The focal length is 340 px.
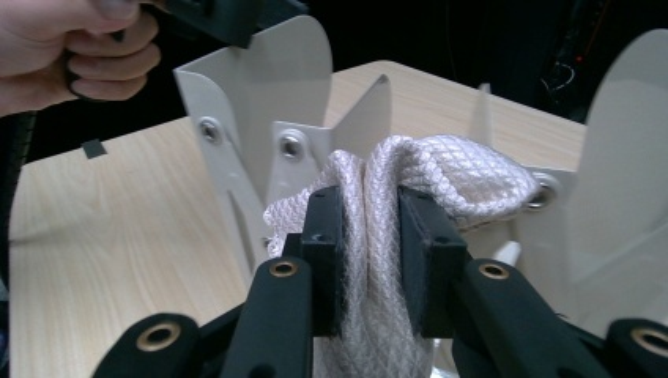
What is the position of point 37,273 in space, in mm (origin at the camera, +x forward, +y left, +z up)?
(270, 235, -67)

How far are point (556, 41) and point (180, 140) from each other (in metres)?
1.71

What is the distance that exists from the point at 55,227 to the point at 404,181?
1.166 feet

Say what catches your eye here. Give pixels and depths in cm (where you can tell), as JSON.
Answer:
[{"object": "white braided rope", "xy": [440, 169]}, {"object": "rack", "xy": [260, 71], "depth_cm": 17.9}]

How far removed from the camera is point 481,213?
0.08m

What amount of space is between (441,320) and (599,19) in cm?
209.8

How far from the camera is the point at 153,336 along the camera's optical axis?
0.06 metres

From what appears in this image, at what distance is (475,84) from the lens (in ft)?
5.12

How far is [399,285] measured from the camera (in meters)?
0.08

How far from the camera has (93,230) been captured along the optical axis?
1.007 ft

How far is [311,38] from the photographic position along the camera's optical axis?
0.699 ft

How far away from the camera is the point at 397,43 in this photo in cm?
145.4

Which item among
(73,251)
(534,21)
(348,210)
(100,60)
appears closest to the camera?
(348,210)

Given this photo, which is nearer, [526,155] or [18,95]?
[18,95]

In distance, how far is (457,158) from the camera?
0.275ft

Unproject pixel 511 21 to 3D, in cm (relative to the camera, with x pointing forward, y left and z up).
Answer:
(139.7, -73.0, 68.9)

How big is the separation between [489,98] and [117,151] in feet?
1.68
